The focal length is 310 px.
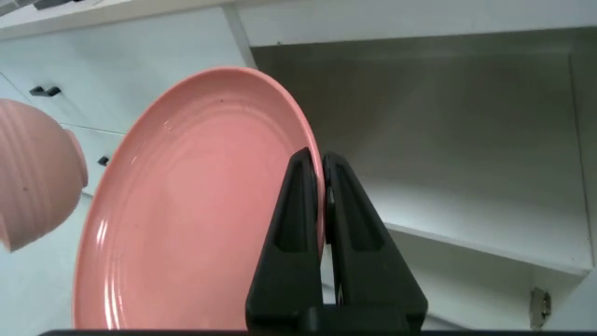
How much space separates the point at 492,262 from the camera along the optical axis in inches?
24.49

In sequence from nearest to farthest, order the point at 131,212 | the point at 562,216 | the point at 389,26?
1. the point at 131,212
2. the point at 389,26
3. the point at 562,216

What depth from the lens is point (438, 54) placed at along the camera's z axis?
685mm

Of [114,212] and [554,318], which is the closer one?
[114,212]

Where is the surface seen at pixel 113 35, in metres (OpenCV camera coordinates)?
(-0.244, -0.177, 0.391)

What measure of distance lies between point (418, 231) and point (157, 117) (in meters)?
0.385

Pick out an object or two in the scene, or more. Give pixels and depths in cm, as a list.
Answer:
- plate [195,205]: 16.6 cm
- white shelf [466,202]: 43.9 cm

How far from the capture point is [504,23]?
0.208 m

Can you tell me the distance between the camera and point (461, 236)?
0.410 meters

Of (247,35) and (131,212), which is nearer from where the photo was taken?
(131,212)

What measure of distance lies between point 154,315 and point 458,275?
2.109 feet

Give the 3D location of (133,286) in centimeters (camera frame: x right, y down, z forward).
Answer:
(-9.2, 6.5, 16.8)

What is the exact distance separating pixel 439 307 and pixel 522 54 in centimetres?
54.2

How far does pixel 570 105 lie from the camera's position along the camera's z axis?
1.612 ft

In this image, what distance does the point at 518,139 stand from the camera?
1.574 ft

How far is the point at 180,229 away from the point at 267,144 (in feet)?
0.234

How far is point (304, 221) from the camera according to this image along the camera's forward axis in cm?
8.7

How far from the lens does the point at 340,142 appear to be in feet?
1.953
